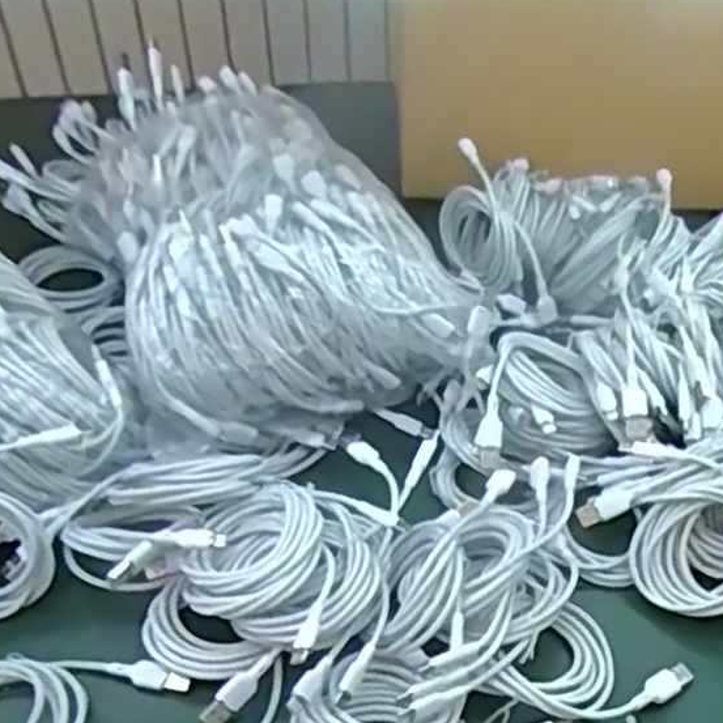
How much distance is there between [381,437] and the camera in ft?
2.187

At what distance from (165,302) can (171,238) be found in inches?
1.53

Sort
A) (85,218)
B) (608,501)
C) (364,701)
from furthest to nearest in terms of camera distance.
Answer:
(85,218)
(608,501)
(364,701)

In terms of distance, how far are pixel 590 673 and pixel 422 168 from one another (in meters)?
0.498

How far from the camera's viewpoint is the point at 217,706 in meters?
0.499

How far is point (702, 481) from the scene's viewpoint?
0.542 meters

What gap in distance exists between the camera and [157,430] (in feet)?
2.037

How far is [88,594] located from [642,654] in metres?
0.342

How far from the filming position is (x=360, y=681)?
48.9 cm

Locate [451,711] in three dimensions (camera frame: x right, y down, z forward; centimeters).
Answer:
(4.6, 18.1, 47.3)

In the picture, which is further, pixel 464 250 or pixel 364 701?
pixel 464 250

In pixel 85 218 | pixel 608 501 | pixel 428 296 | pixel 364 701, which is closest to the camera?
pixel 364 701

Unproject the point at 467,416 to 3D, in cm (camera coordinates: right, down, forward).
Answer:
(7.3, 3.8, 65.4)

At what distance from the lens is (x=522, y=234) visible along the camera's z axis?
2.453 ft

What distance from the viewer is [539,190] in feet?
2.437

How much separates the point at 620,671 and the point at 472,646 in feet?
0.306

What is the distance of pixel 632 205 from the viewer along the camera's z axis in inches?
28.63

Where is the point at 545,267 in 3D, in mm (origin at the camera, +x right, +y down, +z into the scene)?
(143, -71, 751)

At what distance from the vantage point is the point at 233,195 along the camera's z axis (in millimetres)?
688

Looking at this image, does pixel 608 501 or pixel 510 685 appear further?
pixel 608 501

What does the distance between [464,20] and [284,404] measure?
36.7 cm

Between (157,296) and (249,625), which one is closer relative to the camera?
(249,625)

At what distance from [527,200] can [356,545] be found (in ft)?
1.092
